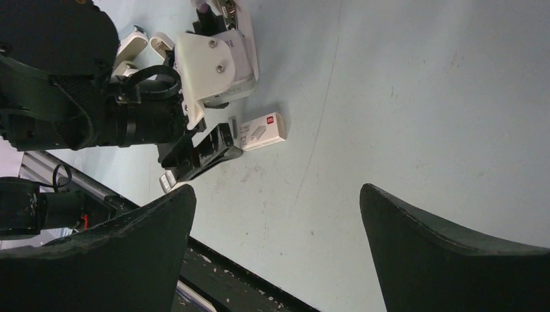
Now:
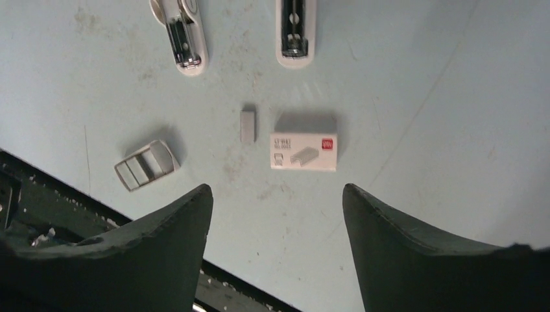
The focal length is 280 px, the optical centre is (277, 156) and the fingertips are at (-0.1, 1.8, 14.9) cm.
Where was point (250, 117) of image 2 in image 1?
[230, 123]
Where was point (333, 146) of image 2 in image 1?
[274, 120]
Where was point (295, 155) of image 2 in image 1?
[253, 134]
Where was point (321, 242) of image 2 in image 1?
[290, 209]
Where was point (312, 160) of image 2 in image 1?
[263, 133]
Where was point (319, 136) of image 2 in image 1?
[265, 116]
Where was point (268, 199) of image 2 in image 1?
[248, 180]
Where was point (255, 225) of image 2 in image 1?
[242, 207]
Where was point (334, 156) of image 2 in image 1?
[276, 126]
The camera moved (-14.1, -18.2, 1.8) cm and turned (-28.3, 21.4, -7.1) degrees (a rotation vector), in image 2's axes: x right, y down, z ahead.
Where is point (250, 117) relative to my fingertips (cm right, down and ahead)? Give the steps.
In image 1: (230, 123)
Lens distortion: small
Corrected for the turn = (230, 123) rotated by (28.3, -21.4, 7.1) degrees = (97, -81)
Shift in y = -81 − 117 = -198 px
Pixels from centre = -81 − 156 = -237 px
Depth = (focal length × move down − pixels from centre × move ahead) / shift = (280 × (-18.2) − (-237) × 1.8) / (-198) = (-5096 − (-426.6)) / (-198) = -4669.4 / (-198) = 23.6 cm
Right of the camera = (x − centre x) × depth / focal length = (250 − 277) × 23.6 / 280 = -2.3 cm
Down from the camera = (y − centre y) × depth / focal length = (117 − 156) × 23.6 / 280 = -3.3 cm
From the fingertips = (right, down, depth) − fingertips = (-2.3, -3.3, 23.6) − (-0.1, 1.8, 14.9) = (-2.2, -5.1, 8.7) cm
Is that point where the fingertips would close? no
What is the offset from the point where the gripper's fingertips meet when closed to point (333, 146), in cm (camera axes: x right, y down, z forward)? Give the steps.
In image 1: (274, 120)
Lens distortion: small
Corrected for the turn = (274, 120) rotated by (28.3, -21.4, 7.1) degrees = (164, -66)
Shift in y = -66 − 146 = -212 px
Pixels from centre = -66 − 156 = -222 px
Depth = (focal length × move down − pixels from centre × move ahead) / shift = (280 × (-18.2) − (-222) × 1.8) / (-212) = (-5096 − (-399.6)) / (-212) = -4696.4 / (-212) = 22.2 cm
Right of the camera = (x − centre x) × depth / focal length = (333 − 277) × 22.2 / 280 = 4.4 cm
Down from the camera = (y − centre y) × depth / focal length = (146 − 156) × 22.2 / 280 = -0.8 cm
From the fingertips = (right, down, depth) − fingertips = (4.4, -0.8, 22.2) − (-0.1, 1.8, 14.9) = (4.5, -2.6, 7.3) cm
Is that point where the fingertips would close? no
